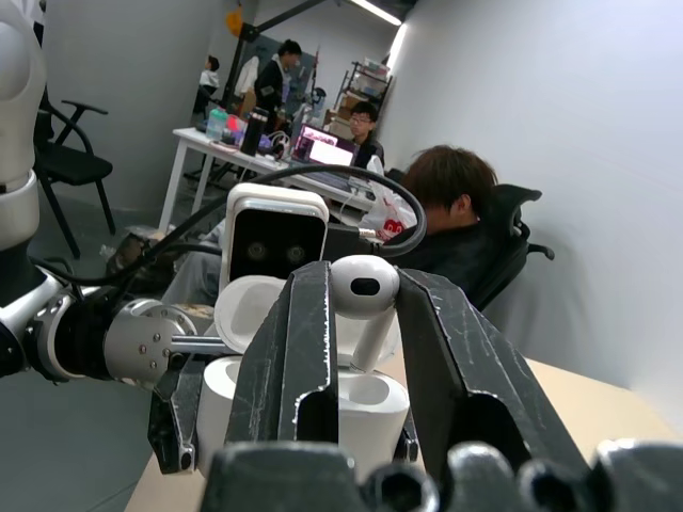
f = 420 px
The earbud at [363, 288] vs the surface at [353, 400], which is nearer the lens?
Answer:
The earbud at [363, 288] is in front.
The surface at [193, 398] vs the surface at [18, 45], which is nearer the lens?
Answer:
The surface at [193, 398] is in front.
The surface at [177, 399] vs the surface at [98, 315], which is nearer the lens?
Answer:
The surface at [177, 399] is in front.
The surface at [443, 374] vs the surface at [84, 364], which is nearer the lens?
Answer:
The surface at [443, 374] is in front.
The surface at [18, 45] from the earbud at [363, 288], distance? In cm, please.
Answer:
My estimate is 22.8 centimeters.
What distance separates the surface at [177, 399] from the surface at [98, 315]? In cm, please.
Answer:
19.8 centimeters or so.
Calculate the distance from the surface at [443, 374] to the surface at [193, 398]. In cm, please.
Answer:
My estimate is 9.0 centimeters.
Estimate the distance that separates the surface at [84, 364] and the surface at [353, 400]. In cm, please.
Answer:
Just about 23.7 centimeters.
